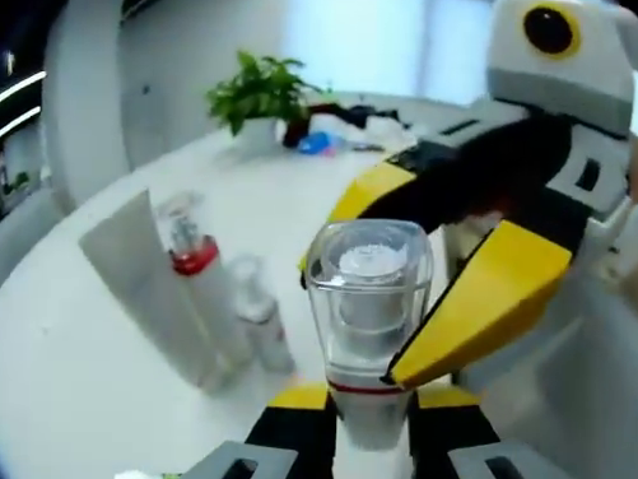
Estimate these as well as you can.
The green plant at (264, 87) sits 782 millimeters from the camera.
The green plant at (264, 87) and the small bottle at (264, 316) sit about 831 millimeters from each other.
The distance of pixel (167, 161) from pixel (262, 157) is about 483 millimeters.
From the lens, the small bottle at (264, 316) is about 186 millimeters away.
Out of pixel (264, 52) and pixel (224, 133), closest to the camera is pixel (224, 133).
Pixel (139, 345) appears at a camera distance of 256 millimeters.
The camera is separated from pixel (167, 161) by 985 millimeters.
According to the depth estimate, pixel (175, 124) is 2332 millimeters from the camera.
